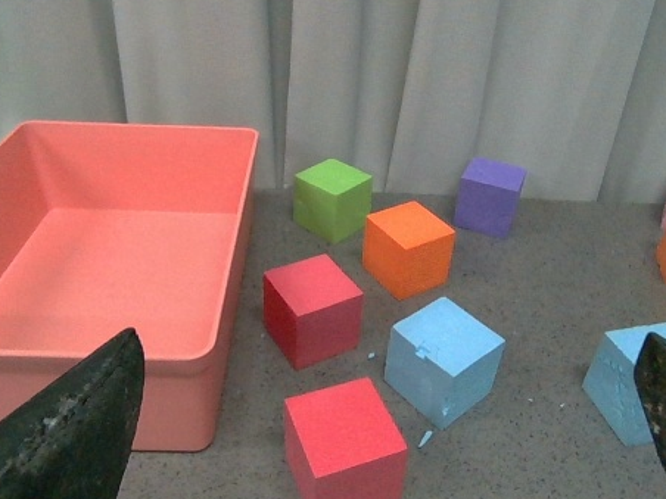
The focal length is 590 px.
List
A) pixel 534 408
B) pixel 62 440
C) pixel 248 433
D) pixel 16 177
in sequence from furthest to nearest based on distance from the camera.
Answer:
1. pixel 16 177
2. pixel 534 408
3. pixel 248 433
4. pixel 62 440

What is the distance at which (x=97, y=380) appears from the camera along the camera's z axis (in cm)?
8.3

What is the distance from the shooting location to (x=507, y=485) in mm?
400

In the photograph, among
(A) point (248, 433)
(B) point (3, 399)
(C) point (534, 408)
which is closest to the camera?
(B) point (3, 399)

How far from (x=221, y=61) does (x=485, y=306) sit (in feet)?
1.250

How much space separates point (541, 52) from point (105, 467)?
65.4 cm

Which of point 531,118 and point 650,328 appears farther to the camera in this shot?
point 531,118

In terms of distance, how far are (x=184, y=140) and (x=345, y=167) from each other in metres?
0.174

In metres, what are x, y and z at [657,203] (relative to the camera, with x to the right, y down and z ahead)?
(0.412, -0.058, 0.742)

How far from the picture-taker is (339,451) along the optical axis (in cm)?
34.5

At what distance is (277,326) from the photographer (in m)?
0.484

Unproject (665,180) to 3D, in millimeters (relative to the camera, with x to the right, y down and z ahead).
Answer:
(407, -85, 716)

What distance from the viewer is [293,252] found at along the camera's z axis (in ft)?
2.038

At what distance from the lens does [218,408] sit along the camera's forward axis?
424 millimetres

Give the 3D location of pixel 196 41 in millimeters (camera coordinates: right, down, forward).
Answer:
(-147, -224, 629)

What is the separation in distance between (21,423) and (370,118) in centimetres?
64.4

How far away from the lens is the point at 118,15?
0.618 metres

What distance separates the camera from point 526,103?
66.9cm

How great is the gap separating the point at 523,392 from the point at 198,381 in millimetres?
263

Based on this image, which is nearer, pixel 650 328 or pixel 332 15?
pixel 650 328

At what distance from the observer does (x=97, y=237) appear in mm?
612

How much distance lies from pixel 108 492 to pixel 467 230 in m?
0.618

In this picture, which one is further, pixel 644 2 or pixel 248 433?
pixel 644 2
